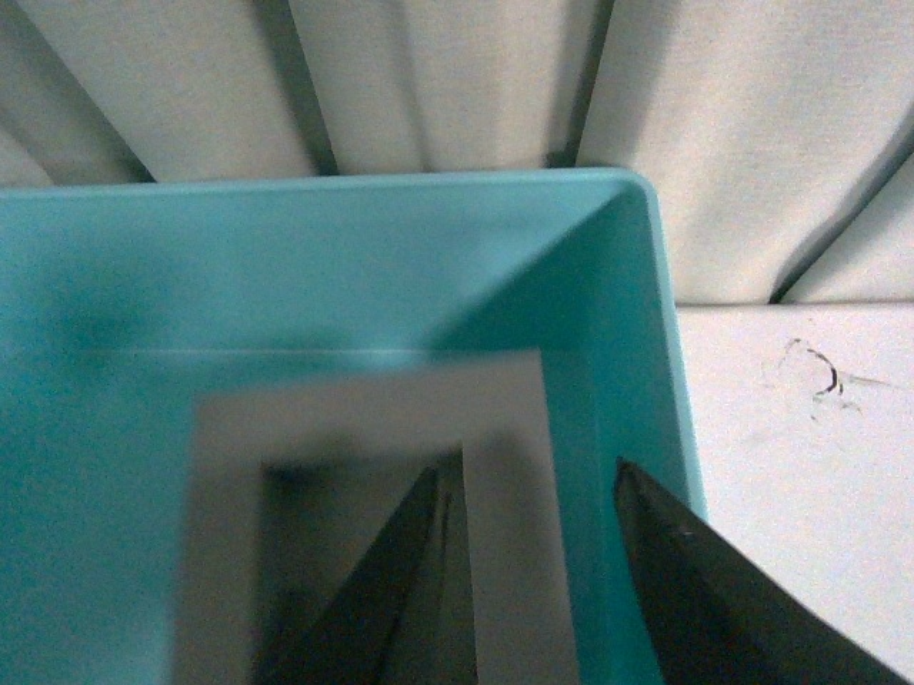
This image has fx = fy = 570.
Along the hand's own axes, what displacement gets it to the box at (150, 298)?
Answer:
5.6 in left, then 1.3 in down, then 5.7 in forward.
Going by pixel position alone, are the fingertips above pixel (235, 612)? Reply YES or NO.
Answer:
YES.
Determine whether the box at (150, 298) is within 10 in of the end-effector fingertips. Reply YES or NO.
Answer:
YES.
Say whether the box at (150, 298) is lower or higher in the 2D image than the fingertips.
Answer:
Higher.
